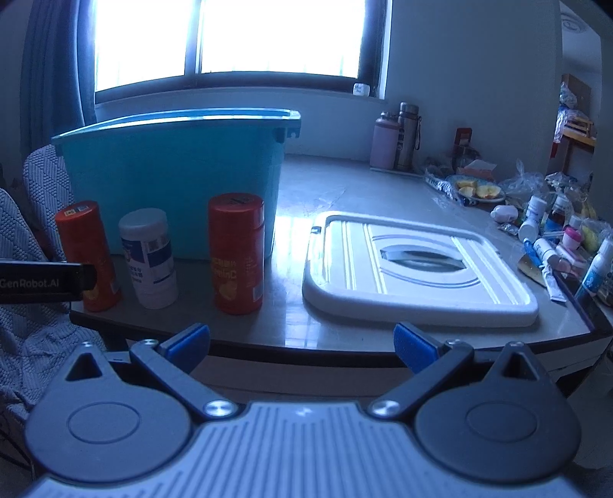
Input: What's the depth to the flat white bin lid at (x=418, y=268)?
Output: about 14.0in
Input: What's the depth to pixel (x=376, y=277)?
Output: about 13.0in
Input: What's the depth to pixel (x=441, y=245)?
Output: about 16.7in
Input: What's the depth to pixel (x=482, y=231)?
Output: about 21.0in
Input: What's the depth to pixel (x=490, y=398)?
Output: about 2.0in
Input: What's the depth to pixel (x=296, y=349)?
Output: about 9.7in
